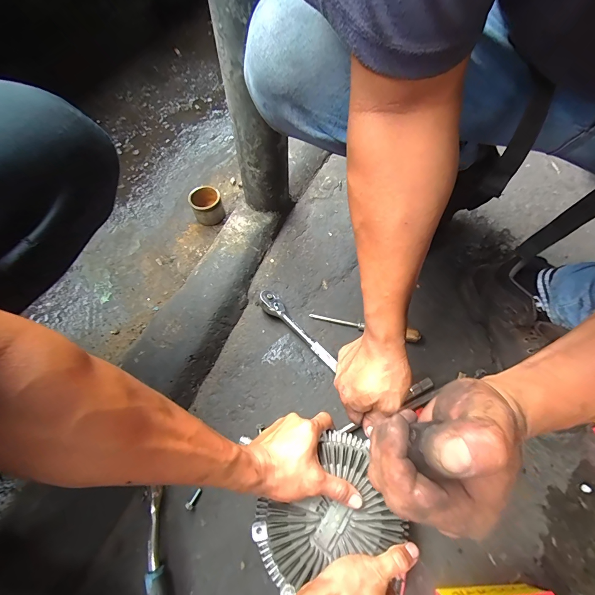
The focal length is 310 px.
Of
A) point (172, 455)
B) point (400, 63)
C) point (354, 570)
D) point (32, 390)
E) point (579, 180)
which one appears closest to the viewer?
point (32, 390)

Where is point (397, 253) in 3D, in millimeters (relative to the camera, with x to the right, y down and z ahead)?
(93, -41, 287)

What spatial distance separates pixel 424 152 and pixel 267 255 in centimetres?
39.2

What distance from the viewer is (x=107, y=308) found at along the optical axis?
0.562 meters

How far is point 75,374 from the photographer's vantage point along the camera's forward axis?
0.655 ft

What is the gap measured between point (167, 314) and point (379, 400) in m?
0.368

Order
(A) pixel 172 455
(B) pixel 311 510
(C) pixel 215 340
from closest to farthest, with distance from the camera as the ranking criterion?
(A) pixel 172 455 < (B) pixel 311 510 < (C) pixel 215 340

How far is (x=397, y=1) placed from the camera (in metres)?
0.173

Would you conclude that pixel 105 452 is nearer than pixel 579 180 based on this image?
Yes

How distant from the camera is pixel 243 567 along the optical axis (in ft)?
1.335

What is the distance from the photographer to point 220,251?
1.872ft

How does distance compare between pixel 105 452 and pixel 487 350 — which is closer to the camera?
pixel 105 452

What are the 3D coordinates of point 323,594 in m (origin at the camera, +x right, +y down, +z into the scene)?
(0.025, 0.280, 0.290)

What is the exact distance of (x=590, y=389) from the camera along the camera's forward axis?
0.197 m

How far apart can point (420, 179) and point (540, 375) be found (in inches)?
6.73

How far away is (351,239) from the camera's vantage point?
62.5 cm

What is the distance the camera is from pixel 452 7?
16.9 centimetres

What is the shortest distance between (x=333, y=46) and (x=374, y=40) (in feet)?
0.318

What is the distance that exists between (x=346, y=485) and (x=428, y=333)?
1.030ft

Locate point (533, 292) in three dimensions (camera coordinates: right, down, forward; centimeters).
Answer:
(34.4, -0.8, 45.0)

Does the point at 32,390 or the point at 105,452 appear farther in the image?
the point at 105,452

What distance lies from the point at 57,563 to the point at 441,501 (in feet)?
1.601

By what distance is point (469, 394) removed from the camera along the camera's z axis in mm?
187
